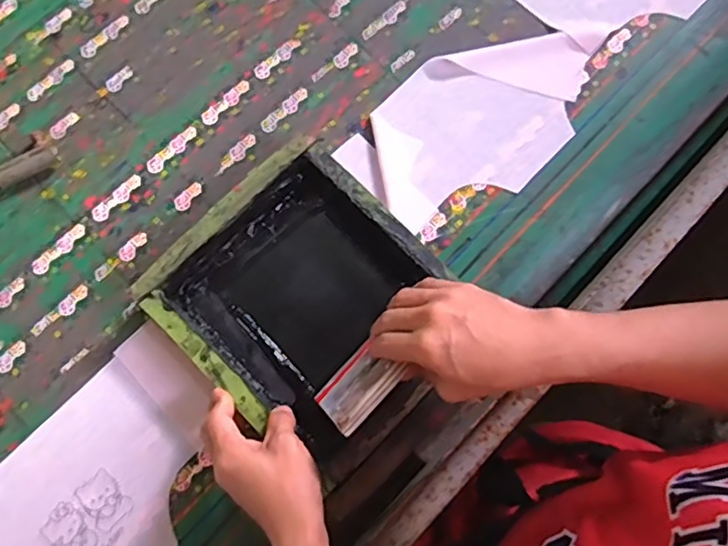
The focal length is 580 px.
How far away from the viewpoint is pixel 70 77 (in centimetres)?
63.6

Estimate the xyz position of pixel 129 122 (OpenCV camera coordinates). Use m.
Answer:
(-0.249, -0.160, 0.623)

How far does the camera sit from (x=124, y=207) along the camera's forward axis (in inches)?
23.73

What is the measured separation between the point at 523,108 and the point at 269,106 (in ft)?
0.886

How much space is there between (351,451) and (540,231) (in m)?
0.288

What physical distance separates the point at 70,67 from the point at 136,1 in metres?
0.105

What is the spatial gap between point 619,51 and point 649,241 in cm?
21.5

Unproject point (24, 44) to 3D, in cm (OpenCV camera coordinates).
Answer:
(-37.0, -25.0, 64.3)

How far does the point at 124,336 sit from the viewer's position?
573mm

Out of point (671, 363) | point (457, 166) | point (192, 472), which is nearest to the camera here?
point (671, 363)

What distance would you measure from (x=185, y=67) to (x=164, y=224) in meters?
0.176

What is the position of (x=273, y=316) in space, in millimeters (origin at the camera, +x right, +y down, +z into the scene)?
(-87, 42, 562)

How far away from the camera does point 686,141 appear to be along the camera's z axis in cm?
62.4

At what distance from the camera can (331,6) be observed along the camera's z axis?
2.154ft

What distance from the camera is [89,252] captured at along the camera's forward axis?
0.591 metres

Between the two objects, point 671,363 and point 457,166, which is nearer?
point 671,363

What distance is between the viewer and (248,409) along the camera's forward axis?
0.521 m

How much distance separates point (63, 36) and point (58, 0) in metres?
0.050

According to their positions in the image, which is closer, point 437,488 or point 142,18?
point 437,488

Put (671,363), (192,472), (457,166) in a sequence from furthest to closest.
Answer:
(457,166) > (192,472) > (671,363)

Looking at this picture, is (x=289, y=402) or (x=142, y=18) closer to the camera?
(x=289, y=402)

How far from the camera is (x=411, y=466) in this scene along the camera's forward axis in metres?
0.553

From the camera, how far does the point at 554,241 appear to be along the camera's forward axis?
1.942 feet
